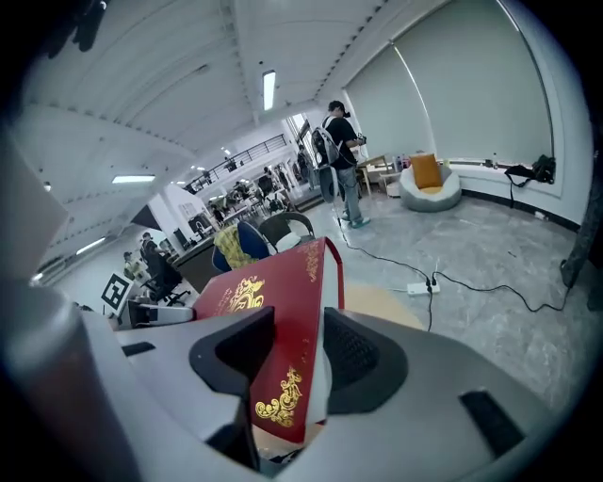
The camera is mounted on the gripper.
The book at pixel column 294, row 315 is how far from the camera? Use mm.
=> 105 mm
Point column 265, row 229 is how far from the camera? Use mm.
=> 1391 mm
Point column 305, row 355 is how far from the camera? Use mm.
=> 83 mm
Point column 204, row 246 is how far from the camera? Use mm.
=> 1596 mm
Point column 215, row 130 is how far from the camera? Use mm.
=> 2625 mm
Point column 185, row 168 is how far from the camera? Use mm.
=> 3070 mm
